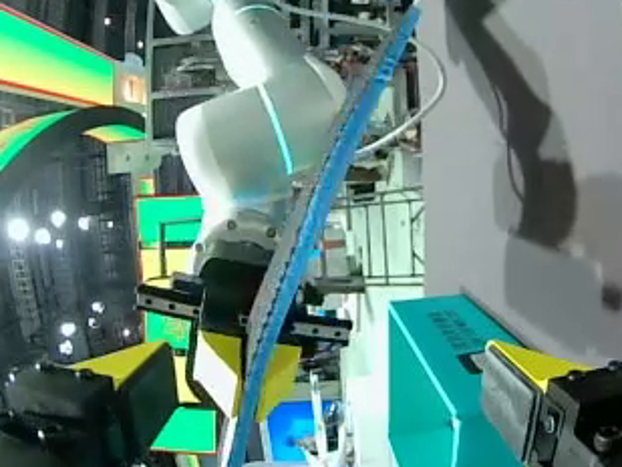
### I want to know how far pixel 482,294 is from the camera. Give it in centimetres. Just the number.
63.9

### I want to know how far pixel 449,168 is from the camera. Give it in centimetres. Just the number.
76.3

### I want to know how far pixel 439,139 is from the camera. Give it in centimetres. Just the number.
80.2

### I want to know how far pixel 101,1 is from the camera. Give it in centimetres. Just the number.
486.5

